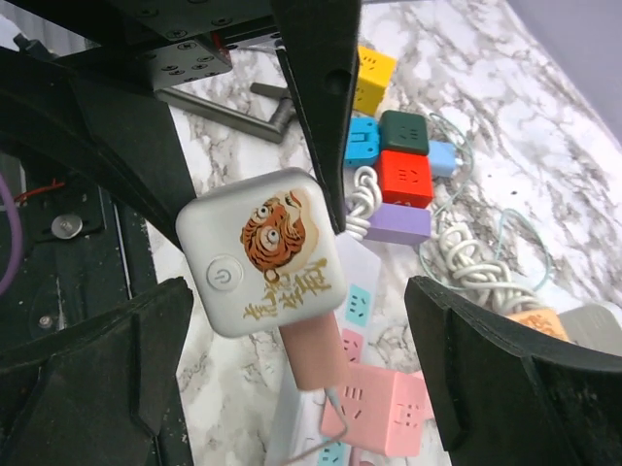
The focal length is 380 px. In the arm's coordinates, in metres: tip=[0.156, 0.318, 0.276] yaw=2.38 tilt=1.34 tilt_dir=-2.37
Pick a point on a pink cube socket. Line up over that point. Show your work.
Pink cube socket: at (390, 416)
Where the gripper would land: (298, 285)
Gap right in the image ≈ 0.086 m
Gap up in the image ≈ -0.045 m
Image right, in the arm's axes = (cos(yaw), sin(yaw)) = (cos(2.38), sin(2.38)) = (-0.724, 0.690)
Image up, in the arm's axes = (-sin(yaw), cos(yaw)) = (-0.690, -0.724)
Move = gap right * image right + gap up * image up = 0.086 * (-0.724, 0.690) + (-0.045) * (-0.690, -0.724) = (-0.031, 0.092) m
New position = tip + move = (0.156, 0.318) + (-0.031, 0.092) = (0.125, 0.410) m
Length of the move = sqrt((-0.031)^2 + 0.092^2) = 0.097 m
Lined up before the move (within 0.02 m)? 0.097 >= 0.02, so no
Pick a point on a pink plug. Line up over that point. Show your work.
Pink plug: at (313, 354)
Where the gripper would land: (298, 285)
Gap right in the image ≈ 0.011 m
Gap up in the image ≈ -0.021 m
Image right, in the arm's axes = (cos(yaw), sin(yaw)) = (cos(2.38), sin(2.38)) = (-0.724, 0.690)
Image up, in the arm's axes = (-sin(yaw), cos(yaw)) = (-0.690, -0.724)
Move = gap right * image right + gap up * image up = 0.011 * (-0.724, 0.690) + (-0.021) * (-0.690, -0.724) = (0.007, 0.023) m
New position = tip + move = (0.156, 0.318) + (0.007, 0.023) = (0.163, 0.341) m
Length of the move = sqrt(0.007^2 + 0.023^2) = 0.024 m
Lined up before the move (within 0.02 m)? 0.024 >= 0.02, so no
